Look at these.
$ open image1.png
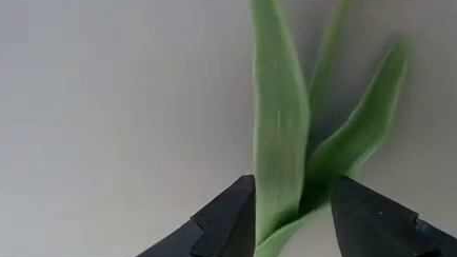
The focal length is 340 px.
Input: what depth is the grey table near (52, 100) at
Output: 14.3 centimetres
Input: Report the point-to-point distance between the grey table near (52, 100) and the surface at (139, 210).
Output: 5.5 centimetres
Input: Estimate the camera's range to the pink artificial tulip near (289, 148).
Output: 11.0 centimetres
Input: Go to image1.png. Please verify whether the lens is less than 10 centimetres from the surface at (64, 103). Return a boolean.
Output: false
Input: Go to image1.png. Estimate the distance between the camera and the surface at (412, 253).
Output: 5.8 centimetres
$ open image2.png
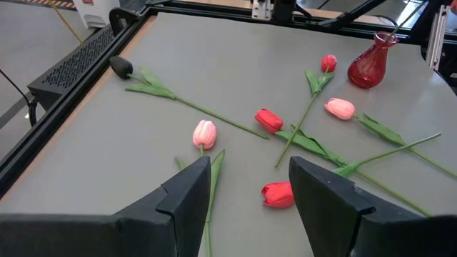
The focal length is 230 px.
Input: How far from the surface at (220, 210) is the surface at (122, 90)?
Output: 28.9 centimetres
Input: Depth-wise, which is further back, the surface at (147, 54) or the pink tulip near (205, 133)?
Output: the surface at (147, 54)
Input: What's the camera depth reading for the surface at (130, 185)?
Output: 30.6 centimetres
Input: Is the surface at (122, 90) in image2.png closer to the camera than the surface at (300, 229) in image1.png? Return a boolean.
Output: false
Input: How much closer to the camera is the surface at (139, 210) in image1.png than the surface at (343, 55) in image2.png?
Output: 39.9 centimetres
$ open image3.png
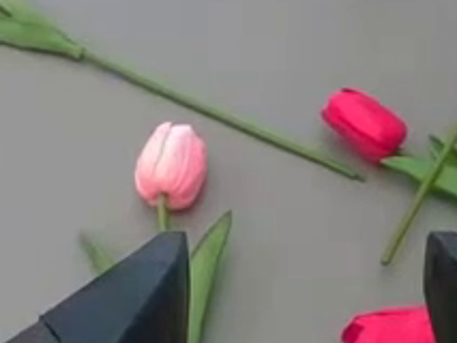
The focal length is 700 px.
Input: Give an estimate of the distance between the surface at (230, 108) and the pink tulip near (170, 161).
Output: 7.2 centimetres
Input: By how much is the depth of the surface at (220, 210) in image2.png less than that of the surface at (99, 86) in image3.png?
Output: 11.6 centimetres
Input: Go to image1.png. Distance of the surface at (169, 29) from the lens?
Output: 12.1 centimetres
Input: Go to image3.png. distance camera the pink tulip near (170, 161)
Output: 34.1 centimetres
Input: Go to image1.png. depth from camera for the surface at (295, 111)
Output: 10.6 centimetres
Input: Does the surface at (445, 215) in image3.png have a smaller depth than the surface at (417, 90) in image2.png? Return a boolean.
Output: true
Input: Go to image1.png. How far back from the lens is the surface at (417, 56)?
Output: 10.0 centimetres
